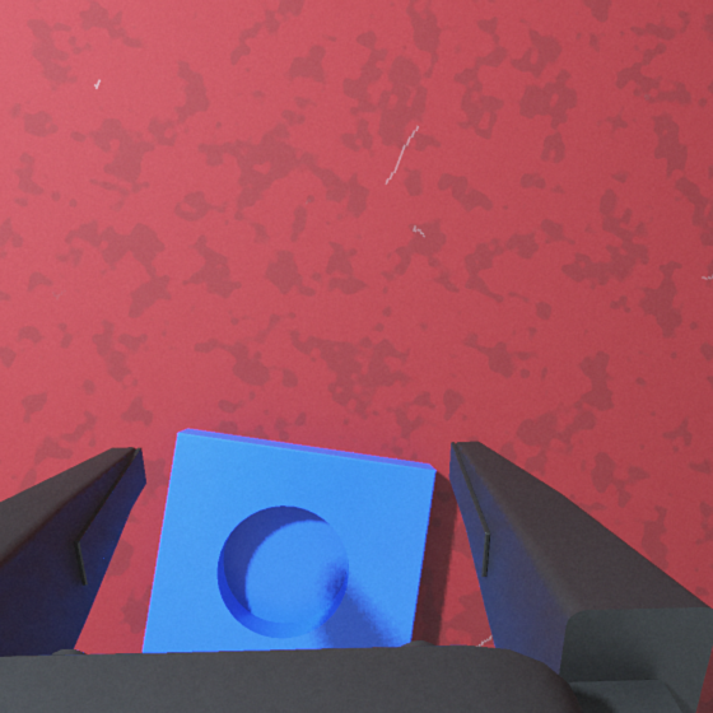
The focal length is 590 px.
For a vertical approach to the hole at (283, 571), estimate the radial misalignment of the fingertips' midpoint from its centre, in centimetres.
~4.1 centimeters

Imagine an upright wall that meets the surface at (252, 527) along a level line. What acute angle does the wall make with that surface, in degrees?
~90 degrees

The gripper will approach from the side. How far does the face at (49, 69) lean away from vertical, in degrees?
~90 degrees

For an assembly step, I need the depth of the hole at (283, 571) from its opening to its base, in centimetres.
~1.1 centimeters

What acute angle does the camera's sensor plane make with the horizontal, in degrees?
~3 degrees

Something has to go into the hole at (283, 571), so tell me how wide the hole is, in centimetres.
~4.0 centimeters

